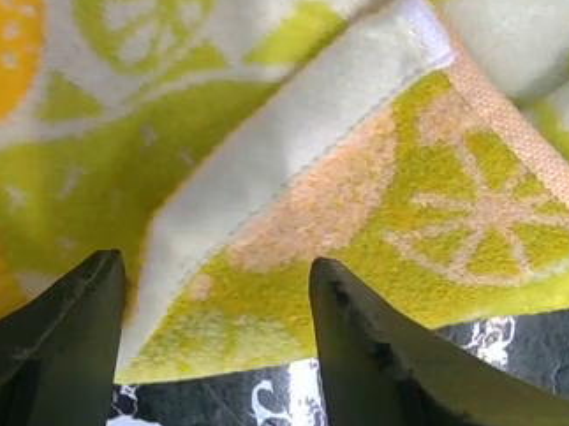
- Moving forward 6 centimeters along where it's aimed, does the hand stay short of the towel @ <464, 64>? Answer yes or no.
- No.
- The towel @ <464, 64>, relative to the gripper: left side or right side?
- Right, no doubt.
